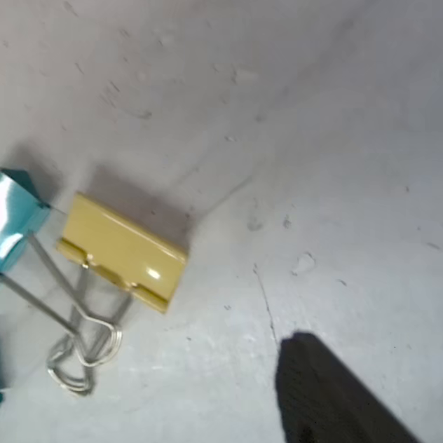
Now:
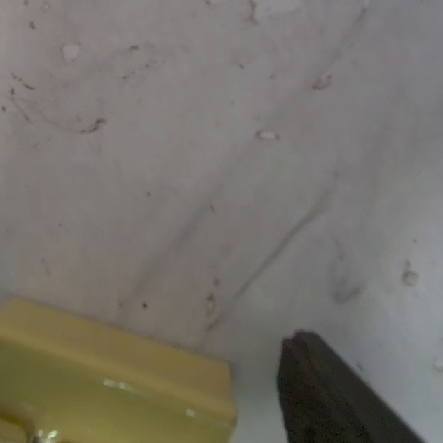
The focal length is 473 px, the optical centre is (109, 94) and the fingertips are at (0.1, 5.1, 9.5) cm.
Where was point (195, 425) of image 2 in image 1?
[166, 265]
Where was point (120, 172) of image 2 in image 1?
[154, 142]
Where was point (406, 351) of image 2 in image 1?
[279, 261]
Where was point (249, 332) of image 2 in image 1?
[203, 237]
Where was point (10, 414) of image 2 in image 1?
[76, 245]
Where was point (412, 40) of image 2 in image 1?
[306, 107]
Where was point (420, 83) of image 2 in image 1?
[307, 129]
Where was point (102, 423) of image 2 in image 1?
[120, 258]
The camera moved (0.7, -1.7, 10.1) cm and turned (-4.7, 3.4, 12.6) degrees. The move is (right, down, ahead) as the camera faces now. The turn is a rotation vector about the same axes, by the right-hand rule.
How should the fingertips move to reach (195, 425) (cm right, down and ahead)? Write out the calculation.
In image 1: (166, 265)
Lens distortion: small
With the camera's turn undone = (166, 265) rotated by (4.7, -3.4, -12.6) degrees = (167, 209)
Disparity in y = 209 - 425 = -216 px
Pixels from centre = 209 - 94 = 115 px
Depth = (focal length × move down - pixels from centre × move ahead) / disparity = (473 × (-1.7) - 115 × 10.1) / (-216) = (-804.1 - 1161.5) / (-216) = -1965.6 / (-216) = 9.1 cm
Right of the camera ≈ 1.6 cm
Down from the camera ≈ 5.9 cm
Offset = (right, down, depth) - fingertips = (1.6, 5.9, 9.1) - (0.1, 5.1, 9.5) = (1.5, 0.8, -0.4) cm
Between the fingers? yes
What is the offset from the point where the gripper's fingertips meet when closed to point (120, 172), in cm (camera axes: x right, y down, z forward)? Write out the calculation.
In image 1: (154, 142)
Lens distortion: small
With the camera's turn undone = (154, 142) rotated by (4.7, -3.4, -12.6) degrees = (131, 95)
Disparity in y = 95 - 172 = -77 px
Pixels from centre = 95 - 94 = 1 px
Depth = (focal length × move down - pixels from centre × move ahead) / disparity = (473 × (-1.7) - 1 × 10.1) / (-77) = (-804.1 - 10.1) / (-77) = -814.2 / (-77) = 10.6 cm
Right of the camera ≈ 0.2 cm
Down from the camera ≈ 1.6 cm
Offset = (right, down, depth) - fingertips = (0.2, 1.6, 10.6) - (0.1, 5.1, 9.5) = (0.1, -3.5, 1.1) cm
Between the fingers? no
